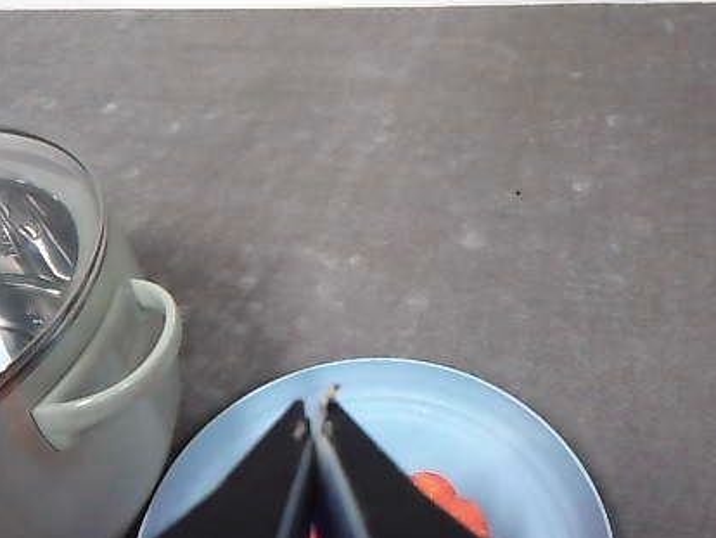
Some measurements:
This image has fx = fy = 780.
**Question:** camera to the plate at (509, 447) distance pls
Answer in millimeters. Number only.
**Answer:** 374

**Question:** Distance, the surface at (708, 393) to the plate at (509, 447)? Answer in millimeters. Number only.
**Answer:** 105

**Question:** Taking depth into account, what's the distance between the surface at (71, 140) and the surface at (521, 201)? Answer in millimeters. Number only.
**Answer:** 382

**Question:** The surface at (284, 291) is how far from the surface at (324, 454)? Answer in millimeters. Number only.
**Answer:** 380

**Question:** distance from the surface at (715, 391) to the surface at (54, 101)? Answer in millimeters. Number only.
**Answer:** 599

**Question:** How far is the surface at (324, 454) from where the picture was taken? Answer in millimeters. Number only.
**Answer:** 108

